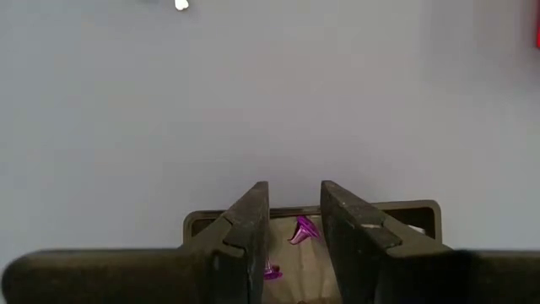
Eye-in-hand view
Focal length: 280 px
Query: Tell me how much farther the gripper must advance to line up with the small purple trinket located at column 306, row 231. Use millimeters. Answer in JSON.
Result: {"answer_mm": 75}
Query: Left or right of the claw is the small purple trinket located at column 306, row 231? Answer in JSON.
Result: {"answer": "right"}
